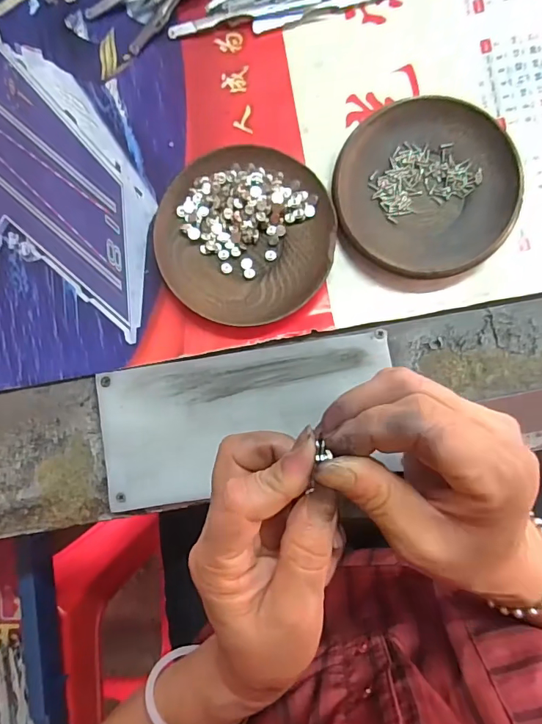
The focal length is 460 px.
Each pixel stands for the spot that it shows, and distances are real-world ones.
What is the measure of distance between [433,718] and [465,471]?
0.13m

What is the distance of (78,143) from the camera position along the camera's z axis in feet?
1.10

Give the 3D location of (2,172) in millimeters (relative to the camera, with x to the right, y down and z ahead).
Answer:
(-192, -133, 333)

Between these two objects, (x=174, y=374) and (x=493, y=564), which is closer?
(x=493, y=564)

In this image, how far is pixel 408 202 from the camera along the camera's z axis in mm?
319

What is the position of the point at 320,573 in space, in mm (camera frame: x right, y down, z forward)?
(20, 89, 186)

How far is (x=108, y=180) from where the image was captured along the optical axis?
12.98 inches

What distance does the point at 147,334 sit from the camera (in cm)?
31.6

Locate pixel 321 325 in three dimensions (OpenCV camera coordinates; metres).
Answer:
(0.033, -0.023, 0.310)

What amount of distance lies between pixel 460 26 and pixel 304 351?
243 mm

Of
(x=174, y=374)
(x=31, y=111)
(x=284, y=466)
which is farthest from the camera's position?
(x=31, y=111)

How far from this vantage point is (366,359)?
30.4 cm

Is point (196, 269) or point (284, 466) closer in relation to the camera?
point (284, 466)

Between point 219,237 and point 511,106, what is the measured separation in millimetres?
212

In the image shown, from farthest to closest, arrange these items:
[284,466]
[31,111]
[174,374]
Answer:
[31,111]
[174,374]
[284,466]

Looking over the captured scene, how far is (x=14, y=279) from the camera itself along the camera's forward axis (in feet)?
1.06

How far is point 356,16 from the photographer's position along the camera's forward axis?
0.34 m

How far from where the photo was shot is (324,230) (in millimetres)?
312

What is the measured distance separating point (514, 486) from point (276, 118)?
0.929 ft

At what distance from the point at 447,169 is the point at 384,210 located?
0.05 meters

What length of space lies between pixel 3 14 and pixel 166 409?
30.8cm

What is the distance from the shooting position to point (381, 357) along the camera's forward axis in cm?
30.3
